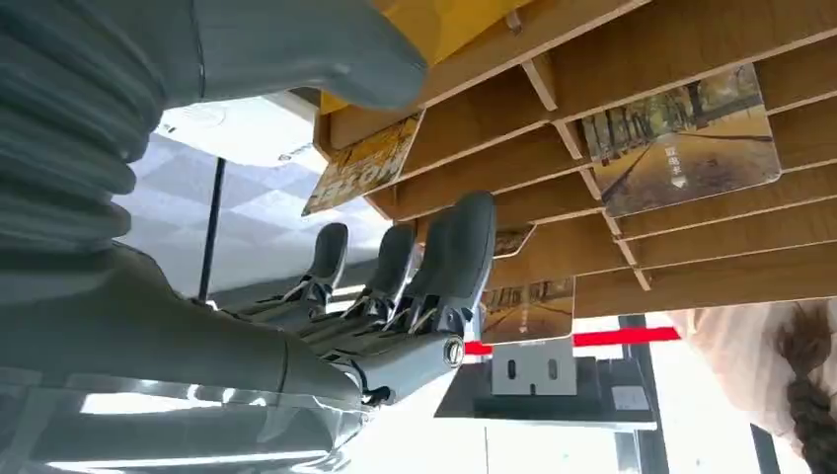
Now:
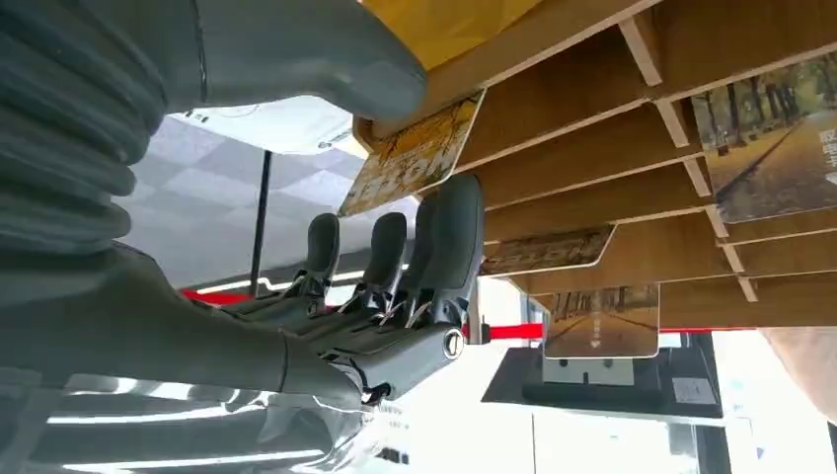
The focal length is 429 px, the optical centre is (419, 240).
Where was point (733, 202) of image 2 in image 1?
[614, 202]
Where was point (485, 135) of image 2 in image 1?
[423, 148]
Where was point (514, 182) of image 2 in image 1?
[451, 188]
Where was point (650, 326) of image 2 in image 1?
[567, 312]
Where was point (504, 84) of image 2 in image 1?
[439, 106]
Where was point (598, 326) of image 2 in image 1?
[525, 315]
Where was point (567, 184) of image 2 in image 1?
[493, 189]
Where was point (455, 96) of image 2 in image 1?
[400, 114]
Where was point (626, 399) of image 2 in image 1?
[569, 409]
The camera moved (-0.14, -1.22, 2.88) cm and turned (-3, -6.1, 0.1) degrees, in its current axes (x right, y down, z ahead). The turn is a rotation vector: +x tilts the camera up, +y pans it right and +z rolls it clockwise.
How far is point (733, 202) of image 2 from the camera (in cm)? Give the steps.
In image 1: (614, 202)
Lens distortion: small
With the camera's turn undone = (614, 202) rotated by (3, 6.1, -0.1) degrees = (674, 176)
Disparity in x = 674 - 733 = -59 px
Pixels from centre = 674 - 419 = 255 px
Depth = (focal length * move right - pixels from centre * move ahead) / disparity = (429 * (-0.14) - 255 * 2.88) / (-59) = (-60.06 - 734.4) / (-59) = -794.46 / (-59) = 13.5 cm
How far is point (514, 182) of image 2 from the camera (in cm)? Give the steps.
In image 1: (451, 188)
Lens distortion: small
With the camera's turn undone = (451, 188) rotated by (3, 6.1, -0.1) degrees = (498, 164)
Disparity in y = 164 - 182 = -18 px
Pixels from centre = 164 - 240 = -76 px
Depth = (focal length * move down - pixels from centre * move ahead) / disparity = (429 * (-1.22) - (-76) * 2.88) / (-18) = (-523.38 - (-218.88)) / (-18) = -304.5 / (-18) = 16.9 cm
